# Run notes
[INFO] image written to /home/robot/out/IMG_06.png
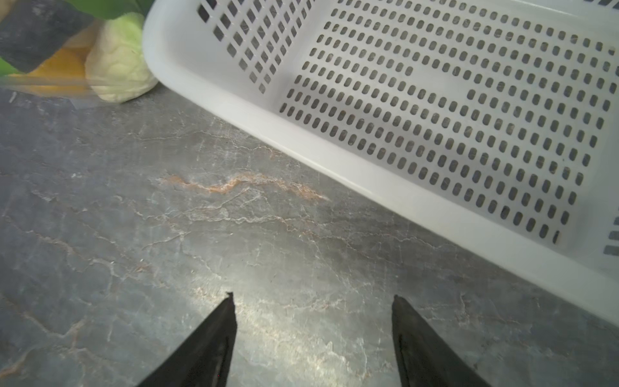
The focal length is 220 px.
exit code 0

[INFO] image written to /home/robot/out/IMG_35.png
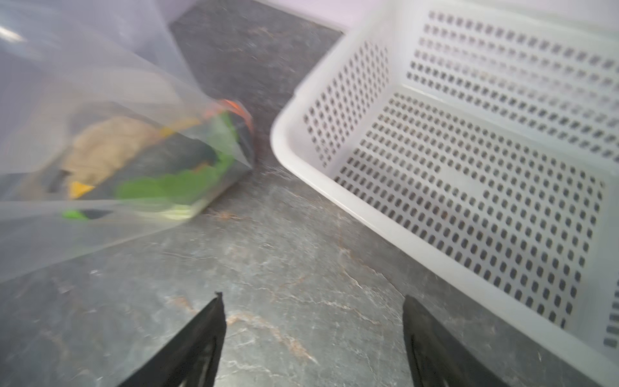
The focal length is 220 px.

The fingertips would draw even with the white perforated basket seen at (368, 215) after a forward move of 6.8 cm.
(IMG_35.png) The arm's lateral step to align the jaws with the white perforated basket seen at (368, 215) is 4.1 cm right.
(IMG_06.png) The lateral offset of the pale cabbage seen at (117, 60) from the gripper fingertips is 19.1 cm left.
